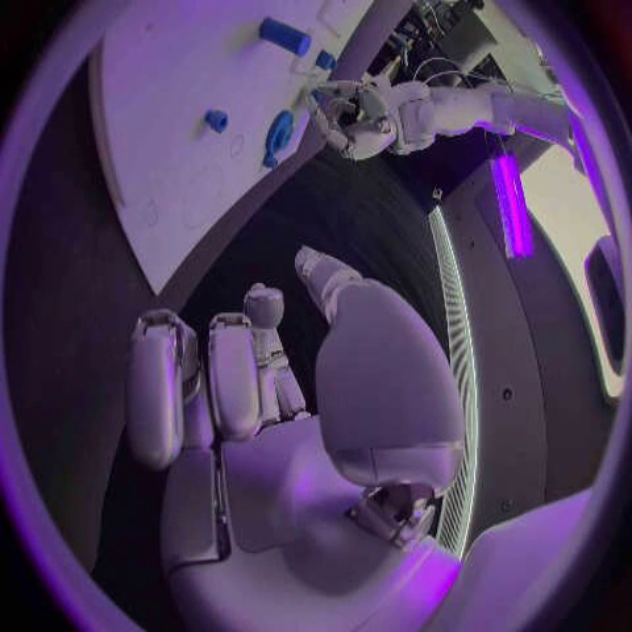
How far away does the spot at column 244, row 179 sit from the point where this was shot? Around 22.8 cm.
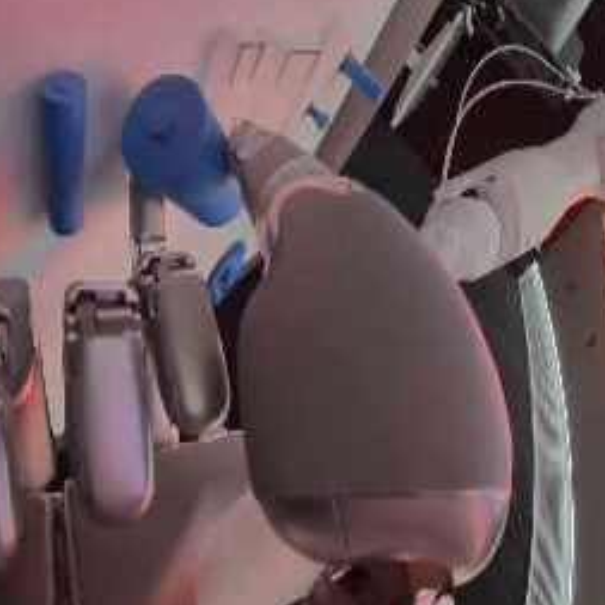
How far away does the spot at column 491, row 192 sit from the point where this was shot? Around 37.3 cm.
